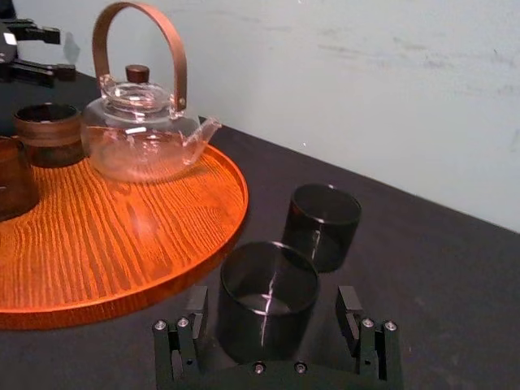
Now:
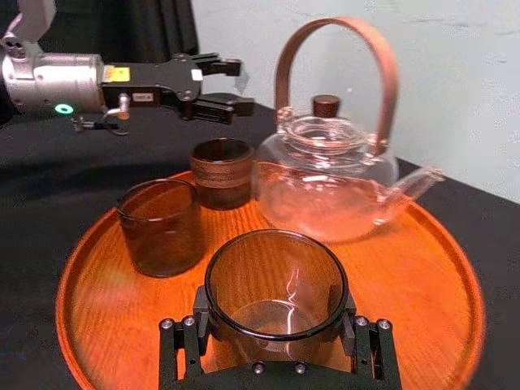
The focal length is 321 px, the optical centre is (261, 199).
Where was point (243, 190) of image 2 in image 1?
[75, 150]
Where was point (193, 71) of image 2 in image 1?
[6, 35]
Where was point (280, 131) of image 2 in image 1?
[103, 95]
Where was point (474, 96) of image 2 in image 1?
[259, 73]
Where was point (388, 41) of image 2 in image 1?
[199, 25]
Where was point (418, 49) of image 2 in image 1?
[220, 34]
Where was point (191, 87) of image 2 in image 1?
[4, 50]
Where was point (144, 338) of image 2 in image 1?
out of view
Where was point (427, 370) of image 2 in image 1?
[211, 244]
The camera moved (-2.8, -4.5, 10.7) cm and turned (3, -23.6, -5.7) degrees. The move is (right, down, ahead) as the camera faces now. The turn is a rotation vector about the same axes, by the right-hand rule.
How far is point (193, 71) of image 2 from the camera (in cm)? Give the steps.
Same point in image 1: (6, 35)
Lens distortion: small
With the camera's turn undone = (6, 35) rotated by (-3, 23.6, 5.7) degrees = (191, 69)
Shift in x = 191 - 193 = -2 px, too small to triangulate
Depth ~ 34.8 cm
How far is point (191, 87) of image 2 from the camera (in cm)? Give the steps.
Same point in image 1: (4, 50)
Lens distortion: small
With the camera's turn undone = (4, 50) rotated by (-3, 23.6, 5.7) degrees = (188, 81)
Shift in y = 81 - 87 = -6 px, too small to triangulate
Depth ~ 33.2 cm
